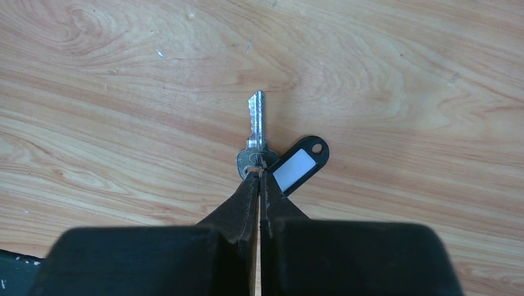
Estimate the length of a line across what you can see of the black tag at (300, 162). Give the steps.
Physical span ≈ 2.1 cm
Edges: (289, 149), (311, 176)
Apparent span = sqrt((311 - 289)^2 + (176 - 149)^2) = 35 px
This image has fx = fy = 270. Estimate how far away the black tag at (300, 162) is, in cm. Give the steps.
Depth = focal length * physical span / apparent span = 270 * 2.1 / 35 = 16.2 cm
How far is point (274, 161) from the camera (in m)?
0.15
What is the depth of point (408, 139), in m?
0.15
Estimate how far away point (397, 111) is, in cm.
14.5
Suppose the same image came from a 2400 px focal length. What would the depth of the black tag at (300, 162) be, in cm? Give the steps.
Depth = focal length * physical span / apparent span = 2400 * 2.1 / 35 = 144.0 cm
